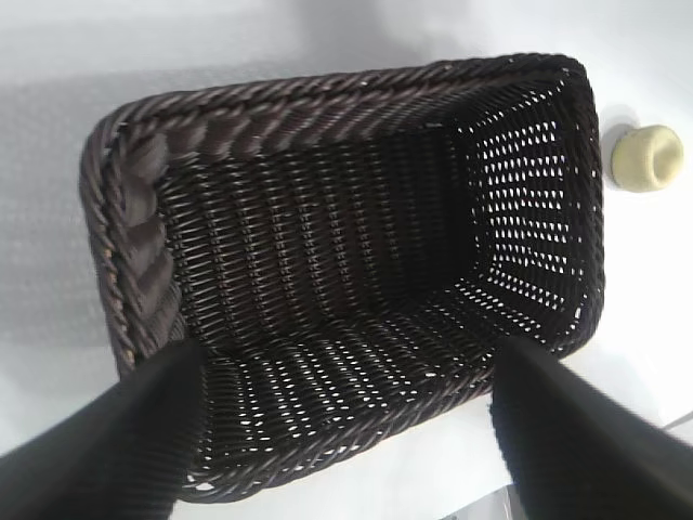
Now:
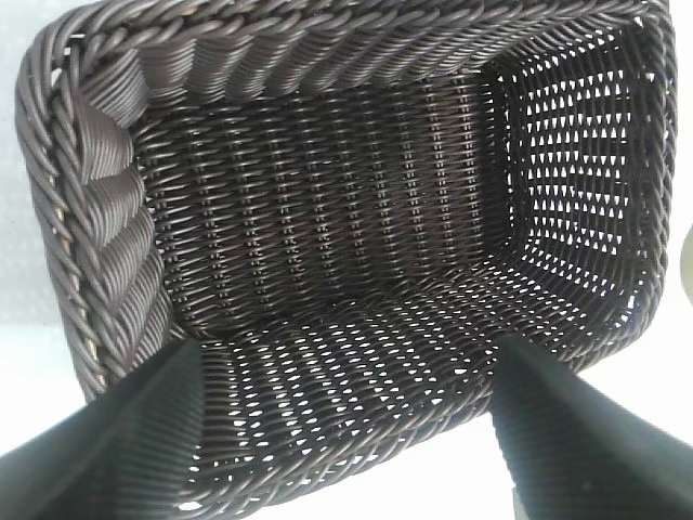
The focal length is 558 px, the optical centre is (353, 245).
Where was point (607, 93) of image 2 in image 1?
[545, 140]
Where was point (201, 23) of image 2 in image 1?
[213, 110]
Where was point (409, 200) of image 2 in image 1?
[386, 234]
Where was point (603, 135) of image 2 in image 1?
[544, 174]
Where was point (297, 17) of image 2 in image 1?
[284, 101]
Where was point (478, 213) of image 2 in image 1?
[446, 243]
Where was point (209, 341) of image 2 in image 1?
[219, 359]
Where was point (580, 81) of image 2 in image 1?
[523, 131]
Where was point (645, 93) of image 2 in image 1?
[574, 140]
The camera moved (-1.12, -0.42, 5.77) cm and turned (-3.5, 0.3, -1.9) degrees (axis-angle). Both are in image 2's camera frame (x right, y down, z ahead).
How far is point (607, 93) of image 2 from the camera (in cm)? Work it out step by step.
Same point in image 1: (545, 140)
Lens distortion: small
Corrected for the turn = (545, 140) rotated by (3.5, -0.3, 1.9) degrees = (548, 111)
Shift in x = 548 - 607 = -59 px
Pixels from centre = 548 - 353 = 195 px
Depth = (focal length * move right - pixels from centre * move ahead) / shift = (558 * (-1.12) - 195 * 5.77) / (-59) = (-624.96 - 1125.15) / (-59) = -1750.11 / (-59) = 29.7 cm
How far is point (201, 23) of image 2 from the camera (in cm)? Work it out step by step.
Same point in image 1: (213, 110)
Lens distortion: small
Corrected for the turn = (213, 110) rotated by (3.5, -0.3, 1.9) degrees = (213, 68)
Shift in y = 68 - 23 = 45 px
Pixels from centre = 68 - 245 = -177 px
Depth = (focal length * move down - pixels from centre * move ahead) / shift = (558 * (-0.42) - (-177) * 5.77) / 45 = (-234.36 - (-1021.29)) / 45 = 786.93 / 45 = 17.5 cm
